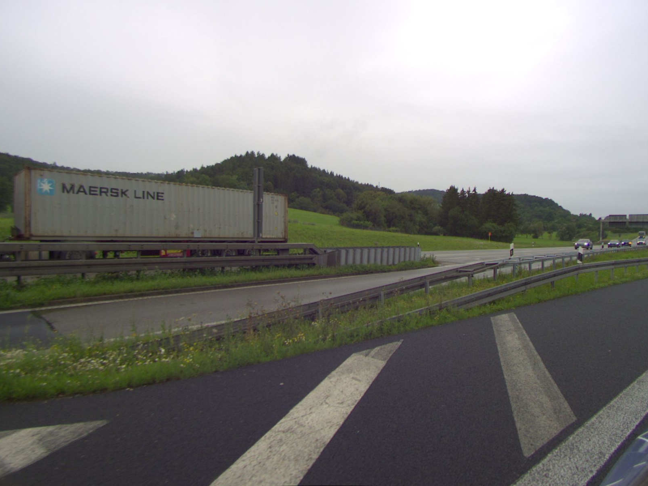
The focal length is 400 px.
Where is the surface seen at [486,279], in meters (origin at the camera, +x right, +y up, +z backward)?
(5.56, -1.19, -13.72)

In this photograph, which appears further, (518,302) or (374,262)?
(374,262)

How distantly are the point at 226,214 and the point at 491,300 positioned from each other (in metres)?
14.1

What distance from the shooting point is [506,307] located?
29.4 feet

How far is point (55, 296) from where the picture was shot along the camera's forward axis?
891cm

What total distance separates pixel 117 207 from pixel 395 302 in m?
13.2

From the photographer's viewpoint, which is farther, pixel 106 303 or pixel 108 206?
pixel 108 206

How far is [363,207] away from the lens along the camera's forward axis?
79354 mm

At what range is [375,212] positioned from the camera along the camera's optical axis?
7626cm

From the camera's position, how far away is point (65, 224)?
1536cm

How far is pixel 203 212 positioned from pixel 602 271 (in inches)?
712

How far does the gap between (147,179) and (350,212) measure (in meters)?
57.1

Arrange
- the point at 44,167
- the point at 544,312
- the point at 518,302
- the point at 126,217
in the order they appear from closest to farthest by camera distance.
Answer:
the point at 544,312
the point at 518,302
the point at 44,167
the point at 126,217

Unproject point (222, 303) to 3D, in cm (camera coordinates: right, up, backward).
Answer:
(-224, -128, -896)

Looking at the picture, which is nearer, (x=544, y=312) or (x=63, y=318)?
(x=63, y=318)

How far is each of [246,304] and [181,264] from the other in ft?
12.6

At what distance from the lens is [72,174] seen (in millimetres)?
15513

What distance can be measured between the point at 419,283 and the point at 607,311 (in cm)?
398

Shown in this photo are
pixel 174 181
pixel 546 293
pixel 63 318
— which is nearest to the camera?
pixel 63 318

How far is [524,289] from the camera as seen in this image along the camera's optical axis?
10895 millimetres

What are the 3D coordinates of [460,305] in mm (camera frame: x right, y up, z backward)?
(2923, -1292, -8593)

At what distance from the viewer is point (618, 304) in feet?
30.8

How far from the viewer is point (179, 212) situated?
1852cm
